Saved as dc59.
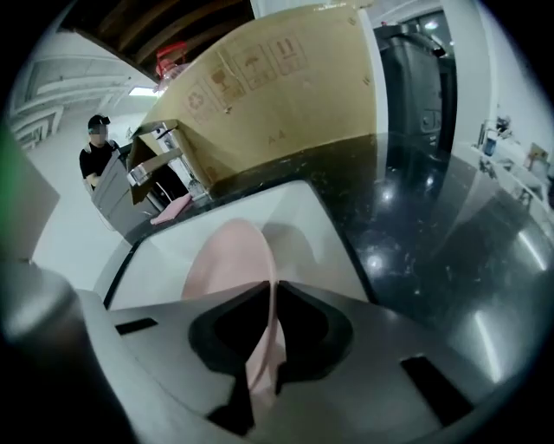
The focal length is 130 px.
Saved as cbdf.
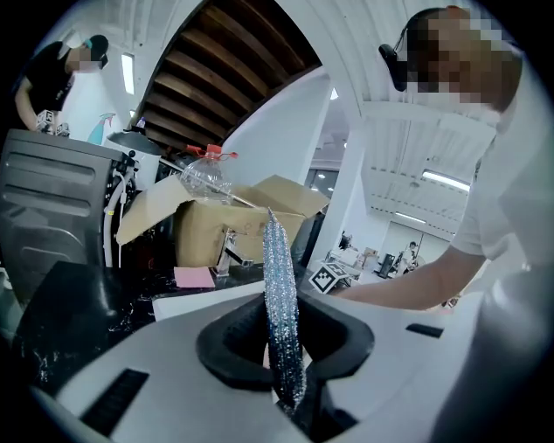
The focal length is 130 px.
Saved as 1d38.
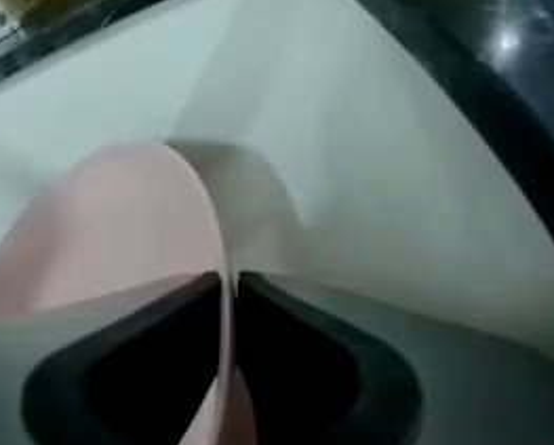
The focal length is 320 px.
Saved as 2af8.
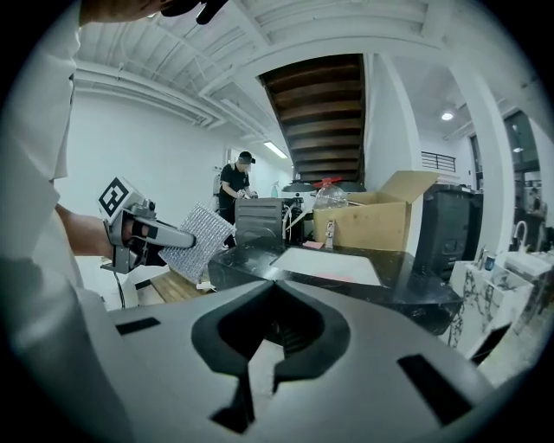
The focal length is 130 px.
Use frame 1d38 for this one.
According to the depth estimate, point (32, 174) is 21 cm from the camera.
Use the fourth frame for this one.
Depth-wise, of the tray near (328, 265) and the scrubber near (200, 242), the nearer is the scrubber.
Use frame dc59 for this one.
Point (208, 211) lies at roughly 23 cm from the camera.
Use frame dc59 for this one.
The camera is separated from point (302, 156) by 24 cm.
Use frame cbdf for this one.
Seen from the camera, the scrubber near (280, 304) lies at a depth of 8 cm.
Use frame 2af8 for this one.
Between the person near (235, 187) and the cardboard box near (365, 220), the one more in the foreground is the cardboard box.
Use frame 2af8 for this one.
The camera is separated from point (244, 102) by 172 cm.
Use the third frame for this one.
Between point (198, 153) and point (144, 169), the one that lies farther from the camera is point (198, 153).
